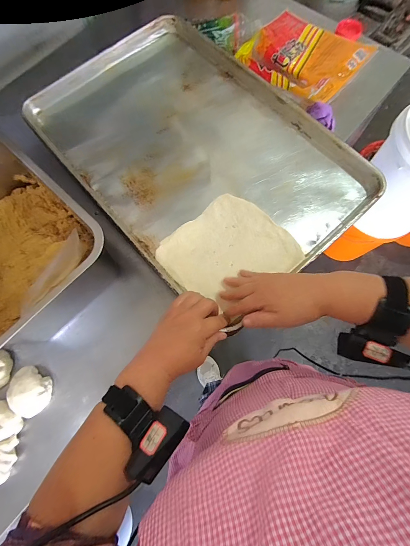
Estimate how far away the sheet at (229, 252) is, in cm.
43.9
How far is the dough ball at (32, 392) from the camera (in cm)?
46.6
